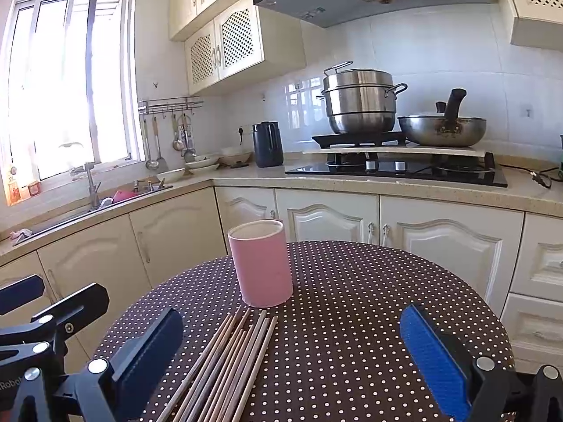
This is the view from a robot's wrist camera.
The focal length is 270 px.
<question>If a curtain were drawn across the photo starting from the right edge, would the frying pan at (442, 130) be hidden before the centre is?</question>
<answer>Yes.</answer>
<question>Using column numbers that increase to the right, is the column of the sink tap the bigger number compared with the pink cup?</question>
<answer>No.</answer>
<question>In a depth image where larger numbers mean farther from the camera, which would have the smaller value, the sink tap or the pink cup?</question>
<answer>The pink cup.</answer>
<question>If the frying pan at (442, 130) slid sideways at a constant speed, which way, left or right, would get it out of the photo sooner?</question>
<answer>Right.</answer>
<question>If a depth image from this camera shows near things brighter, would the sink tap appear darker than the pink cup?</question>
<answer>Yes.</answer>
<question>If this photo were turned upside down, would the sink tap show up to the left or right of the pink cup?</question>
<answer>Right.</answer>
